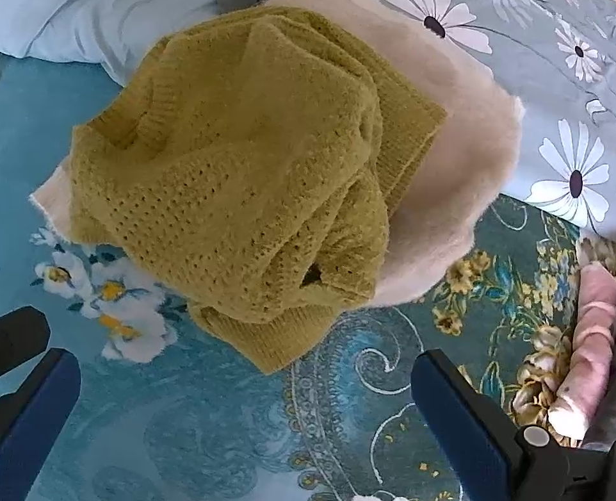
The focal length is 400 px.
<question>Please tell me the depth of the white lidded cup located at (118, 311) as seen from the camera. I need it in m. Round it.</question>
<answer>Not visible</answer>
